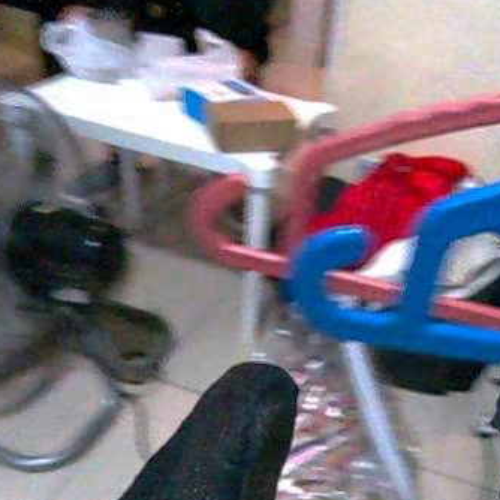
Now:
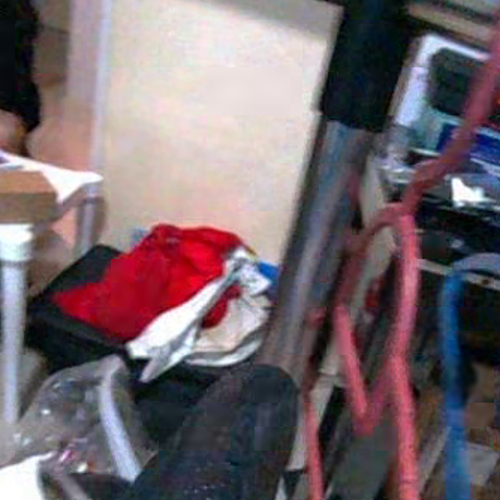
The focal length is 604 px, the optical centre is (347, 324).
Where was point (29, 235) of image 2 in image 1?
[273, 163]
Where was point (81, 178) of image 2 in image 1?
[317, 108]
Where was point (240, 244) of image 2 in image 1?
[468, 173]
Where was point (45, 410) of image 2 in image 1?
[283, 333]
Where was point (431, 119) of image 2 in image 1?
out of view
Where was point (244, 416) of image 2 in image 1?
on the gripper
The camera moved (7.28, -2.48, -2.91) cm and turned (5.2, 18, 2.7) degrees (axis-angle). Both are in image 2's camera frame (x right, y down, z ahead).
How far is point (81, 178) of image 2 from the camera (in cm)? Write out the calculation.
Match in image 1: (317, 108)
Lens distortion: small
With the camera's turn undone = (317, 108) rotated by (-5.2, -18, -2.7) degrees = (111, 162)
Parallax in x = 111 - 81 = 30 px
Pixels from centre = 111 - 347 = -236 px
Depth = (focal length · move right - pixels from centre · move ahead) / parallax = (604 · 7.28 - (-236) · (-2.91)) / 30 = (4397.12 - 686.76) / 30 = 3710.36 / 30 = 123.7 cm
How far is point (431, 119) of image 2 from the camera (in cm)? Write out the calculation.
Match in image 1: out of view, so can't triangulate
Estimated depth ≈ 101.0 cm
